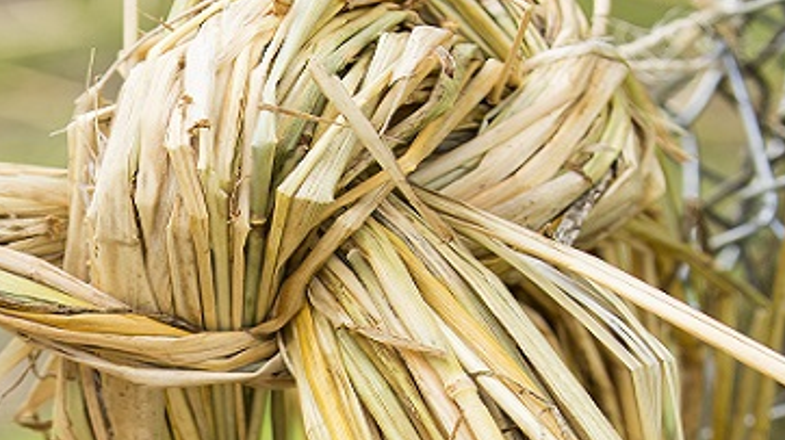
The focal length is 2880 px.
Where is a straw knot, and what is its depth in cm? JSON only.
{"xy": [343, 122], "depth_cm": 99.5}
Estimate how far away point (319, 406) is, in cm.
100.3
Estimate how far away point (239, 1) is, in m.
1.042
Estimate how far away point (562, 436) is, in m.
0.953
